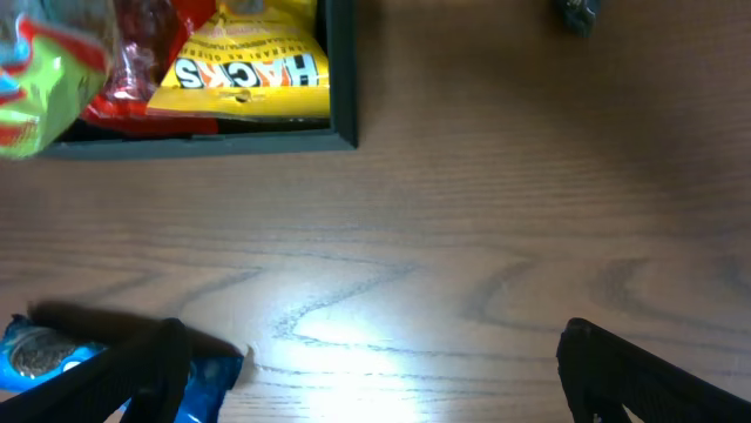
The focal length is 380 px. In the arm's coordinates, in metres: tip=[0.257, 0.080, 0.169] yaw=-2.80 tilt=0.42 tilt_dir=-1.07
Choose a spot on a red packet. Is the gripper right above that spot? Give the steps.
Red packet: at (148, 53)
Going straight down, the gripper lands at: (391, 254)
Gap right in the image: about -0.150 m
Gap up in the image: about 0.131 m
Image right, in the arm's axes = (cos(yaw), sin(yaw)) = (cos(-2.80), sin(-2.80)) = (-0.942, -0.335)
Image up, in the arm's axes = (-sin(yaw), cos(yaw)) = (0.335, -0.942)
Move = gap right * image right + gap up * image up = -0.150 * (-0.942, -0.335) + 0.131 * (0.335, -0.942) = (0.185, -0.073) m
Goal = tip + move = (0.257, 0.080) + (0.185, -0.073) = (0.442, 0.007) m
Distance to move = sqrt(0.185^2 + (-0.073)^2) = 0.199 m
Lined up (within 0.02 m)? 0.199 >= 0.02, so no
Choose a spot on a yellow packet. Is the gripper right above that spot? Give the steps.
Yellow packet: at (254, 71)
Going straight down, the gripper lands at: (391, 254)
Gap right in the image: about -0.079 m
Gap up in the image: about 0.115 m
Image right, in the arm's axes = (cos(yaw), sin(yaw)) = (cos(-2.80), sin(-2.80)) = (-0.942, -0.335)
Image up, in the arm's axes = (-sin(yaw), cos(yaw)) = (0.335, -0.942)
Move = gap right * image right + gap up * image up = -0.079 * (-0.942, -0.335) + 0.115 * (0.335, -0.942) = (0.113, -0.082) m
Goal = tip + move = (0.257, 0.080) + (0.113, -0.082) = (0.370, -0.002) m
Distance to move = sqrt(0.113^2 + (-0.082)^2) = 0.140 m
Lined up (within 0.02 m)? 0.140 >= 0.02, so no
